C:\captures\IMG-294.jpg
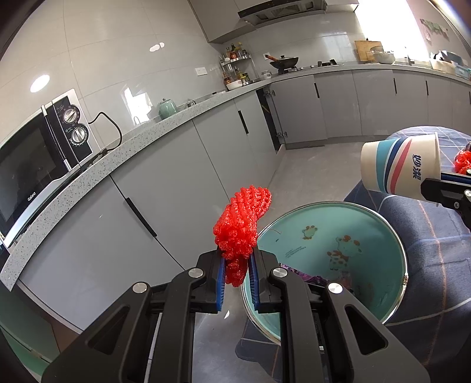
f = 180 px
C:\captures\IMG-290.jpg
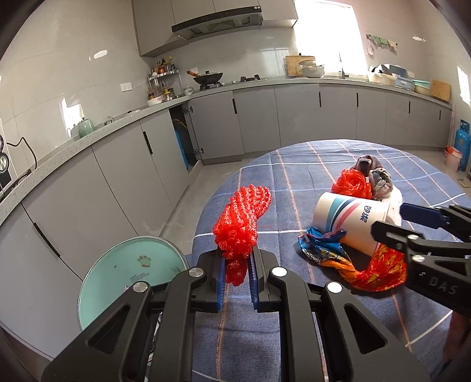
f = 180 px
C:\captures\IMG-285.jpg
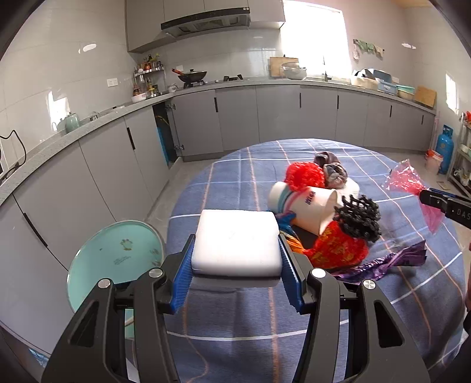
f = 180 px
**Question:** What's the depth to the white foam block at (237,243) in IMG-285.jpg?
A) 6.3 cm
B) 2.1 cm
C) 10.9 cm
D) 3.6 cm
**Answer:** C)

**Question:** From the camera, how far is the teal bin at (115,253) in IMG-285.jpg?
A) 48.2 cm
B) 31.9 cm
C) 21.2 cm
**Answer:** B)

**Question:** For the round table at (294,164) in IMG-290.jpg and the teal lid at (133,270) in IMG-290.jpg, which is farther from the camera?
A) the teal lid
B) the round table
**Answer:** B)

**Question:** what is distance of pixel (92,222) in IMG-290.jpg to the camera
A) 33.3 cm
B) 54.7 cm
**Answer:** B)

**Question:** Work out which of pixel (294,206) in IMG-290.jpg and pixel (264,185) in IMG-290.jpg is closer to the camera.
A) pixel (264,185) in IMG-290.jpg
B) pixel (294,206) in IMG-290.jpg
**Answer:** B)

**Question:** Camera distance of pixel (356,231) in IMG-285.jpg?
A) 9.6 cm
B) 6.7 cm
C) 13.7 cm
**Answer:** C)

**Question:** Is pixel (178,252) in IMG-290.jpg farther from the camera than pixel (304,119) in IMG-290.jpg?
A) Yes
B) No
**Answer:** B)

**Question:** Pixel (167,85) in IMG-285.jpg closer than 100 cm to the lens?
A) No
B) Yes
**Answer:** A)

